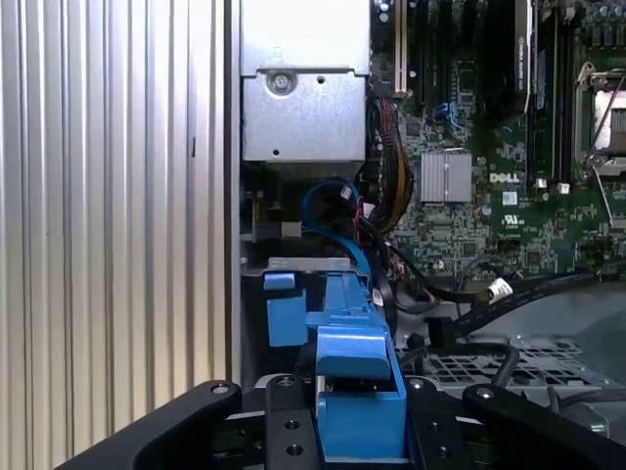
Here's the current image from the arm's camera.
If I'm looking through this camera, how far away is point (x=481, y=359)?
31.8 centimetres.
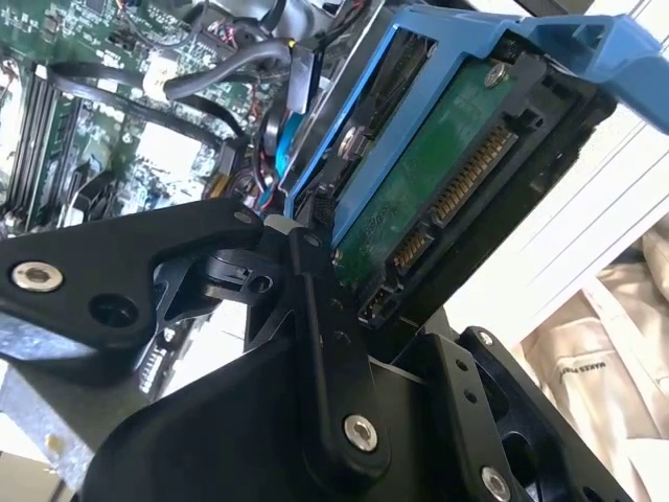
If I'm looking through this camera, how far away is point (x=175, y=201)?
37.8 centimetres.
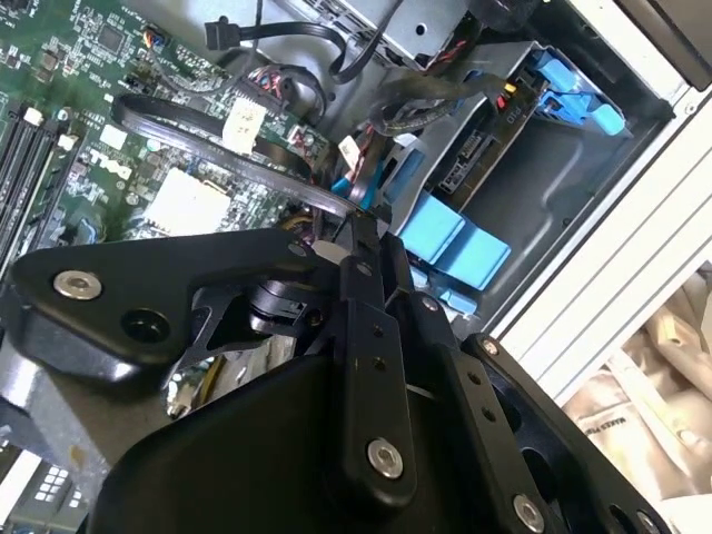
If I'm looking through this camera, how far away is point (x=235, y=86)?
27.9 centimetres.
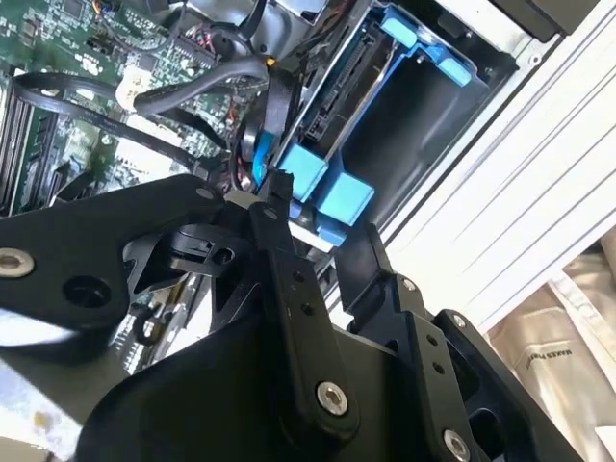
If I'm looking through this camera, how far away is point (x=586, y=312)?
52.7 centimetres.
